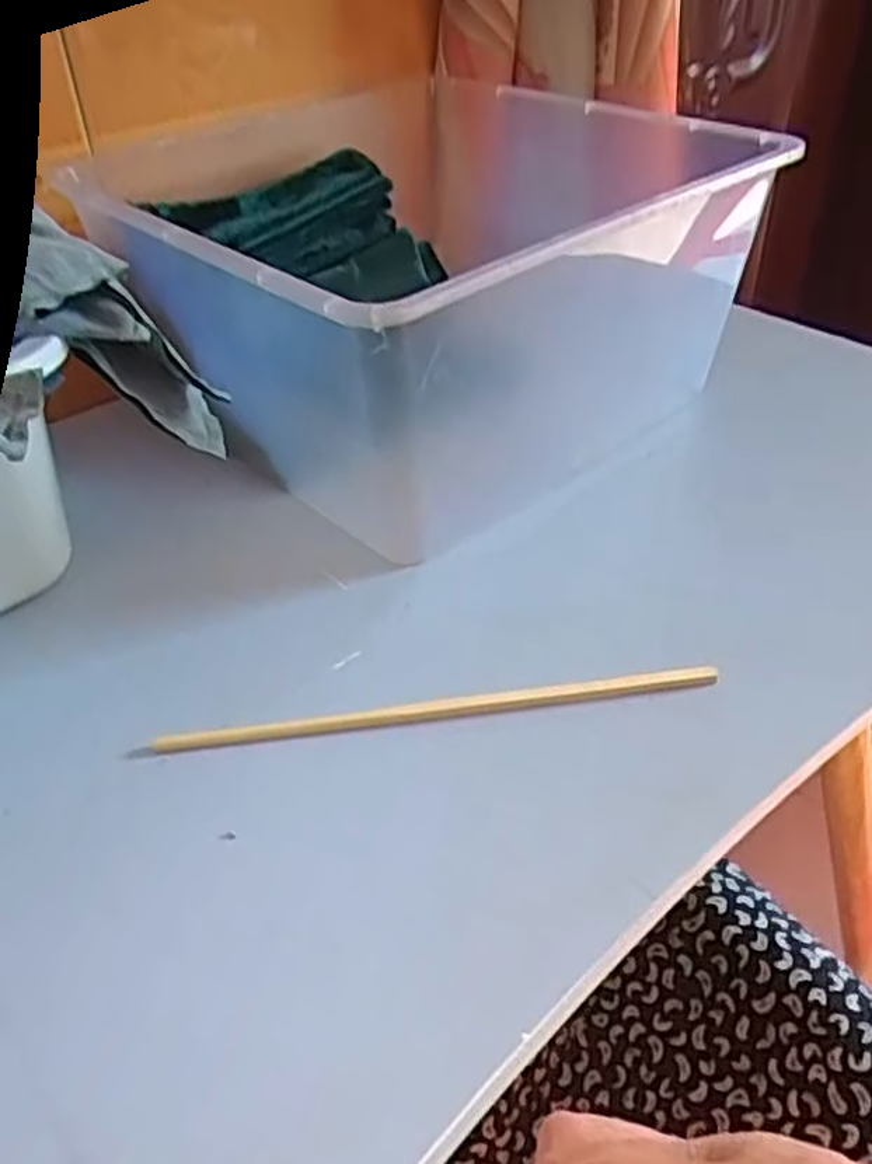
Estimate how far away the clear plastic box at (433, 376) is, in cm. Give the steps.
Edges: (132, 282), (805, 148)
True span: about 42.2 cm
Apparent span = sqrt((805 - 132)^2 + (282 - 148)^2) = 686 px
Focal length: about 910 px
Depth = focal length * true span / apparent span = 910 * 42.2 / 686 = 56.0 cm
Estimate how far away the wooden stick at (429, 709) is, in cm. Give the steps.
Edges: (147, 748), (716, 674)
True span: about 23.2 cm
Apparent span = sqrt((716 - 147)^2 + (748 - 674)^2) = 574 px
Depth = focal length * true span / apparent span = 910 * 23.2 / 574 = 36.8 cm
